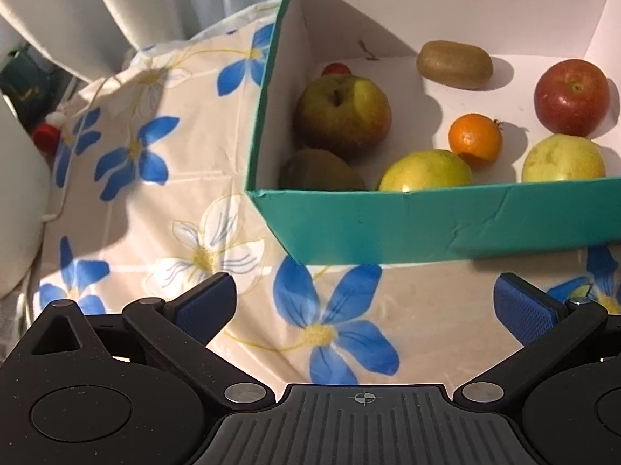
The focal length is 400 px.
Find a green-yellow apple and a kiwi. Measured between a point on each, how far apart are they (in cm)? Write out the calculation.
Green-yellow apple: pixel (342, 115), depth ≈ 26.8 cm
Kiwi: pixel (456, 65), depth ≈ 31.6 cm
Difference in the image plane ≈ 10.4 cm
Depth difference = 31.6 - 26.8 = 4.8 cm
Total distance = sqrt(difference in the image plane^2 + depth difference^2) = sqrt(10.4^2 + 4.8^2) = 11.5 cm
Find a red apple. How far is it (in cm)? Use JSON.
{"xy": [573, 94], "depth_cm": 27.6}
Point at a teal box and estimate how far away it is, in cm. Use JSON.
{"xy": [369, 16], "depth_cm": 32.8}
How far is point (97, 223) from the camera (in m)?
0.31
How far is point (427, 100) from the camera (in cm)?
33.9
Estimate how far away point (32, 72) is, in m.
0.37
